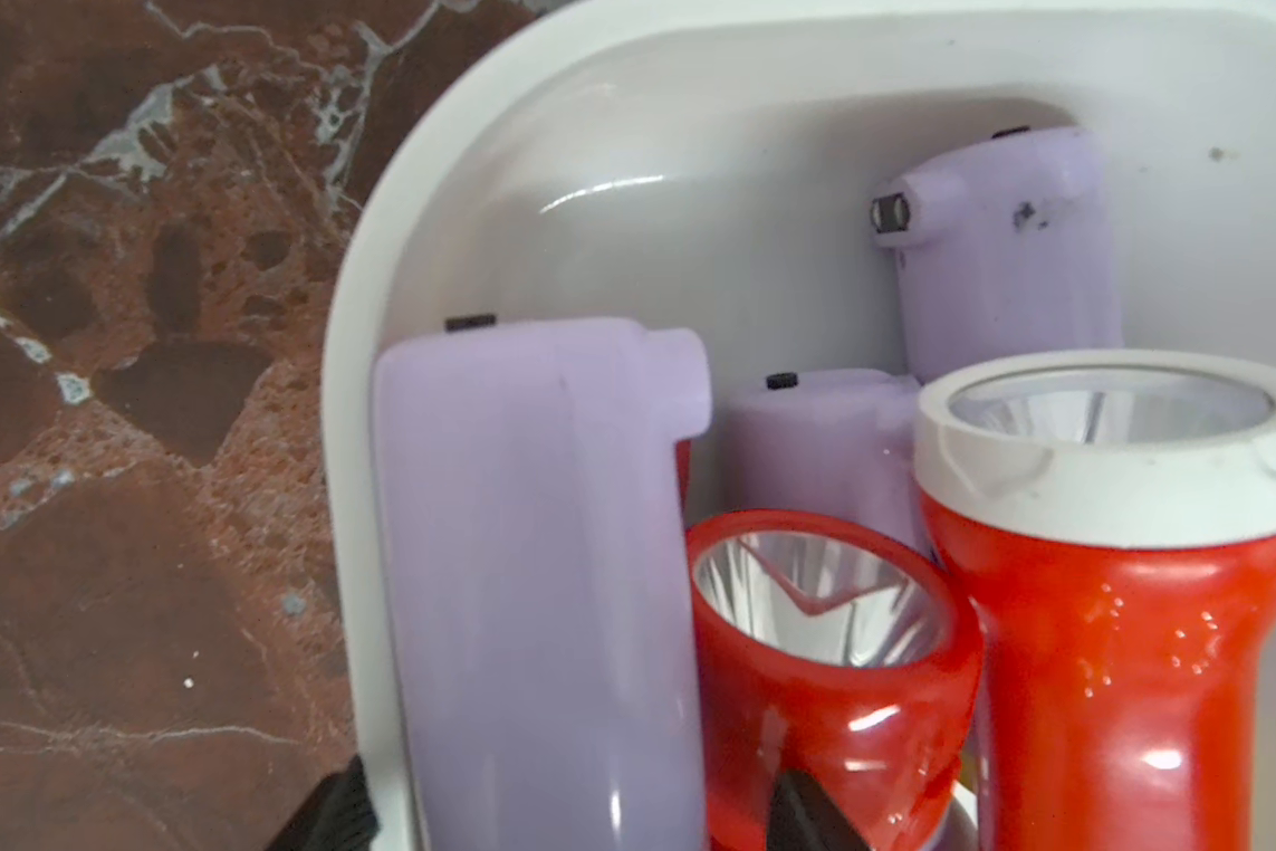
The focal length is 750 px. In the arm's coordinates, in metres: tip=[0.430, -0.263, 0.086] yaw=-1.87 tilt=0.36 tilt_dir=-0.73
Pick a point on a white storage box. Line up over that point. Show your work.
White storage box: pixel (650, 162)
Going straight down, the gripper lands at: (568, 809)
Gap right in the picture ≈ 0.026 m
Gap up in the picture ≈ 0.082 m
Picture right, in the arm's axes = (cos(yaw), sin(yaw)) = (cos(-1.87), sin(-1.87)) = (-0.295, -0.956)
Picture up, in the arm's axes = (-sin(yaw), cos(yaw)) = (0.956, -0.295)
Move = gap right * picture right + gap up * picture up = 0.026 * (-0.295, -0.956) + 0.082 * (0.956, -0.295) = (0.071, -0.049) m
New position = tip + move = (0.430, -0.263) + (0.071, -0.049) = (0.501, -0.312) m
Length of the move = sqrt(0.071^2 + (-0.049)^2) = 0.086 m
Lined up already (within 0.02 m)? 0.086 >= 0.02, so no
